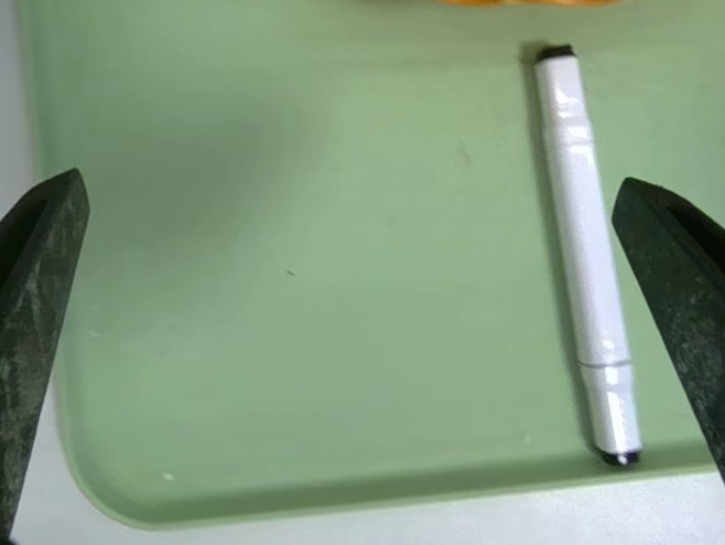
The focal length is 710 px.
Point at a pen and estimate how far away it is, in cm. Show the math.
Position in the image: (585, 258)
Edges: (550, 48), (622, 464)
Apparent size = sqrt((622 - 550)**2 + (464 - 48)**2) = 422 px
Actual size ~ 15.2 cm
Depth = focal length * actual size / apparent size = 710 * 15.2 / 422 = 25.6 cm
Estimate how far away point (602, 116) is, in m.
0.269
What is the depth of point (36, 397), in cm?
9.8
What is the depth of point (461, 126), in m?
0.270
